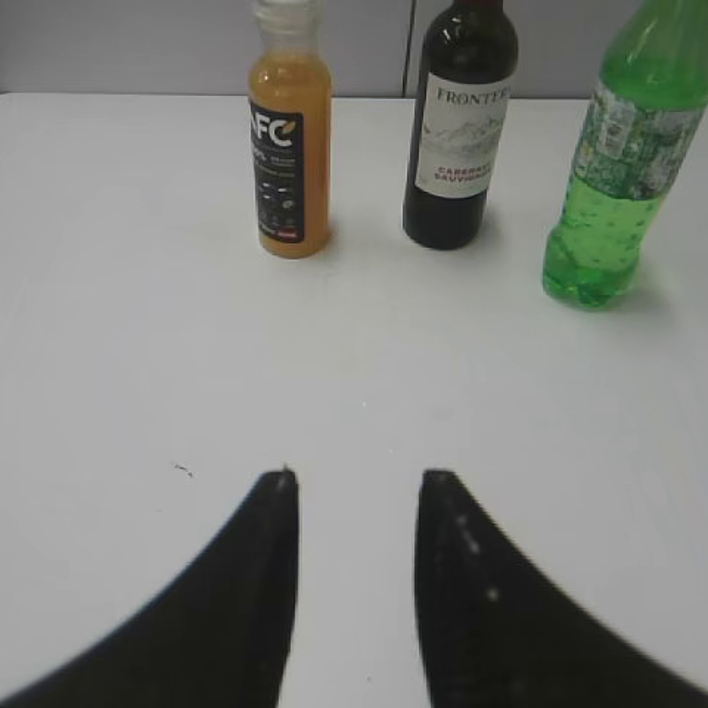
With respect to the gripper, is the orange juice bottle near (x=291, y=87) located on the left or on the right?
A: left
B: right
A
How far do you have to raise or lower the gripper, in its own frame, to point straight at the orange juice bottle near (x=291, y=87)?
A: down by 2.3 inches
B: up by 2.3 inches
B
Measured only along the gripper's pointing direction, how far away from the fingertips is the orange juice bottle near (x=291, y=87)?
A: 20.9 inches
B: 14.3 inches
B
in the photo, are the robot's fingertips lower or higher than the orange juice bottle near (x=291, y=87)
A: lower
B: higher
A
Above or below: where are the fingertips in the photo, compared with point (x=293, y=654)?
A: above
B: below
A
